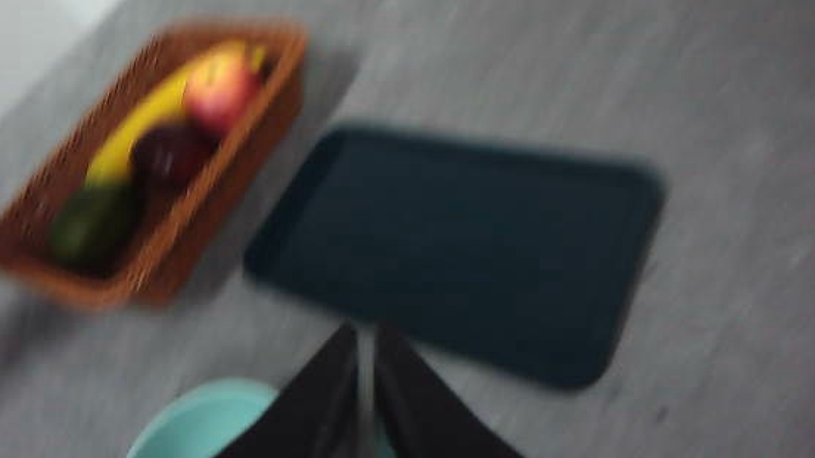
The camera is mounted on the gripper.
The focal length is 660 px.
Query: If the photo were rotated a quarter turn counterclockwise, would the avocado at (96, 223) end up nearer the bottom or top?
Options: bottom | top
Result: bottom
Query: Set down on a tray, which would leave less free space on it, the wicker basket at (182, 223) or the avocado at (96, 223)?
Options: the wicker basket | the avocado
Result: the wicker basket
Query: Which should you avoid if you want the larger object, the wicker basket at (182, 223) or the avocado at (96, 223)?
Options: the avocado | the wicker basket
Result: the avocado
